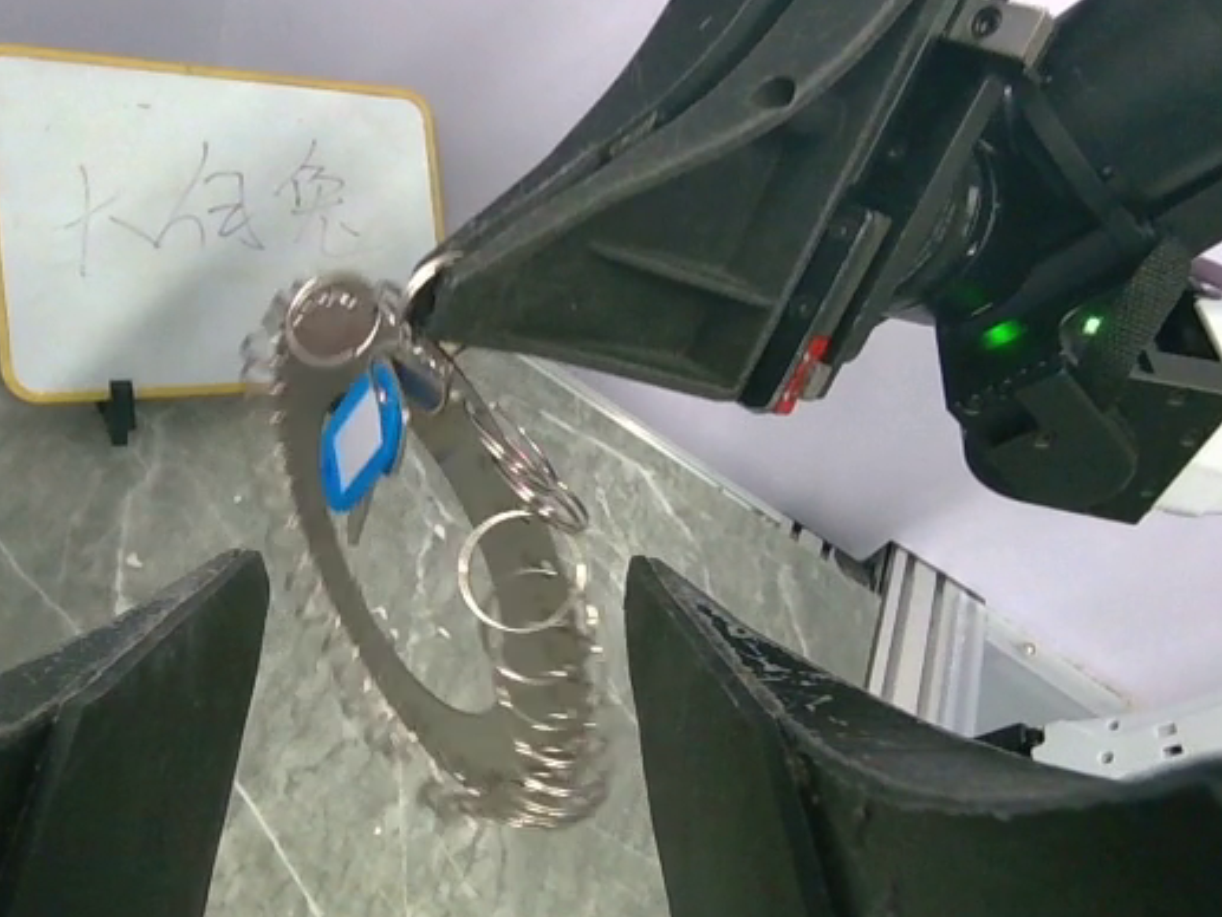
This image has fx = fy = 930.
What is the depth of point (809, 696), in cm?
8.9
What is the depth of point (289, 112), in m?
0.63
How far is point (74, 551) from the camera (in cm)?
52.2
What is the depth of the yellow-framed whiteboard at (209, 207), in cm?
60.7
